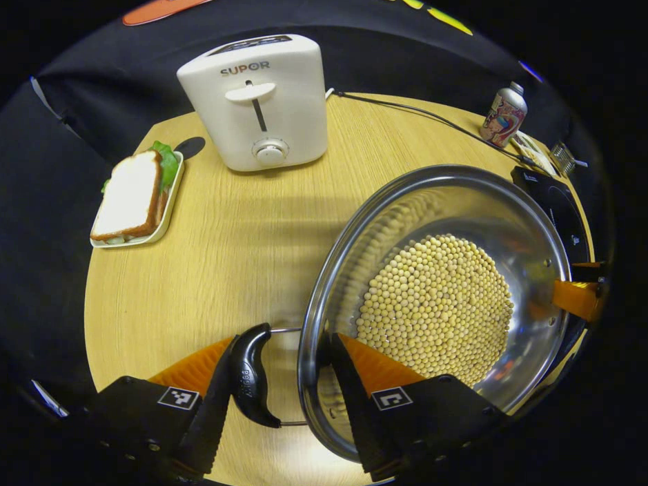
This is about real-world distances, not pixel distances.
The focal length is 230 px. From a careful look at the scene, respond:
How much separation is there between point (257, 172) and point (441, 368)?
0.295 metres

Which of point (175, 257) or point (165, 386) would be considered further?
point (175, 257)

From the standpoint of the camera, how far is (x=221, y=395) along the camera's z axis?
0.069m

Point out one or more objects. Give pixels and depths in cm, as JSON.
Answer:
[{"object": "wooden table", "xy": [211, 252], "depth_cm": 18.9}]

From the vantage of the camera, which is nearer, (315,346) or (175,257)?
(315,346)

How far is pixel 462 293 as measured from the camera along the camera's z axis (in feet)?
0.576

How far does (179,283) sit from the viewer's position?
17.5 centimetres

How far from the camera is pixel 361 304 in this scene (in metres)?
0.169

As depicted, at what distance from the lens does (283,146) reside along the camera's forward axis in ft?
0.627

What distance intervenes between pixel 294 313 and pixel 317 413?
96 millimetres

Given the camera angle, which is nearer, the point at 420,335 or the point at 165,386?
the point at 165,386

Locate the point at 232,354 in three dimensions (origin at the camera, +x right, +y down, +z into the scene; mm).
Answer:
(-50, 72, 102)

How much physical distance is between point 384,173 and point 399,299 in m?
0.155

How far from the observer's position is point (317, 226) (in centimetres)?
20.4

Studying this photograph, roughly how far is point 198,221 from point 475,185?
0.263m

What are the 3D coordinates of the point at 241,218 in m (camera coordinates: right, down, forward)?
(-0.080, -0.028, 0.206)

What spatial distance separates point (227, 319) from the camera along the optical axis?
0.540 feet

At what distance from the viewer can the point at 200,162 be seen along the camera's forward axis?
9.50 inches
